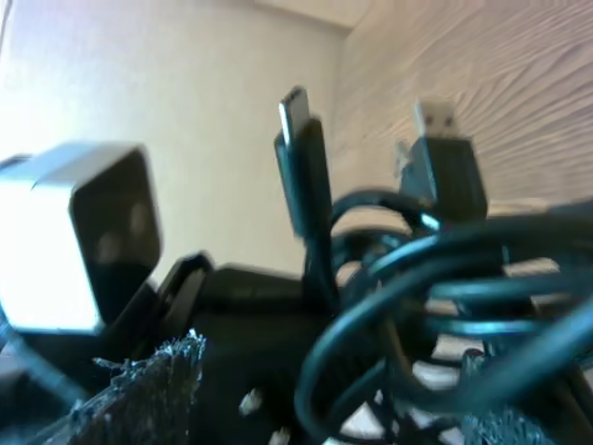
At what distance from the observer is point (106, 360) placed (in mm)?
133

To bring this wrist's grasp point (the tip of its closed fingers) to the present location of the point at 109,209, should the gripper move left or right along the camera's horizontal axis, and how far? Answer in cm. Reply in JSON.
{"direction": "left", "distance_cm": 5.7}

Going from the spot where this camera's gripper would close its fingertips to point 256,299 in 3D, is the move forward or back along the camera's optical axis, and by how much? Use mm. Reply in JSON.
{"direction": "forward", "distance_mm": 46}

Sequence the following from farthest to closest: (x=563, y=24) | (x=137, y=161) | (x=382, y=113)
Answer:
(x=382, y=113) > (x=563, y=24) > (x=137, y=161)

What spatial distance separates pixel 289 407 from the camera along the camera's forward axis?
127mm

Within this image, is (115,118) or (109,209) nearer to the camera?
(109,209)

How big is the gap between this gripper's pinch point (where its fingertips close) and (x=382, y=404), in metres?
0.050

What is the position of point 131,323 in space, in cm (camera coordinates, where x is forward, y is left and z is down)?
(14.0, 5.5, 3.4)

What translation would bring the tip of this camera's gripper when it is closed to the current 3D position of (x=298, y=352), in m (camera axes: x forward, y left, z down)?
(0.027, 0.007, 0.005)

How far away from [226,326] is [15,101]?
36.94 inches

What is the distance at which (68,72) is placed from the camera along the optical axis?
33.85 inches

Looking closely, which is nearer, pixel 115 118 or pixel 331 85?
pixel 115 118

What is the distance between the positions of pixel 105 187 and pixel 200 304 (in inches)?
2.19

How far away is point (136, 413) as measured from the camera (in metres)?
0.070

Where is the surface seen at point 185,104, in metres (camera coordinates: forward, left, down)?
(0.893, 0.238, -0.257)

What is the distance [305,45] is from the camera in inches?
36.25

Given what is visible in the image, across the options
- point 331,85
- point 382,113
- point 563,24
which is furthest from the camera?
point 331,85

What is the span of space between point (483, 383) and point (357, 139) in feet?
2.343

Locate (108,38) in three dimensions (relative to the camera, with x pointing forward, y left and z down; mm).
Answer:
(866, 391, -383)

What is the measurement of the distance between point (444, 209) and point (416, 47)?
526 millimetres

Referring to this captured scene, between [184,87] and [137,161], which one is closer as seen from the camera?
[137,161]

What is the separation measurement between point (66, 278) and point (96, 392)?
0.164 ft

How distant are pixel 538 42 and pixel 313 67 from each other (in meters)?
0.658

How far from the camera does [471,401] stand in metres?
0.074

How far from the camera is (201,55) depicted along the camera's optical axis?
0.894 meters

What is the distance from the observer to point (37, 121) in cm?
85.7

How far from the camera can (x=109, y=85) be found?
0.871 meters
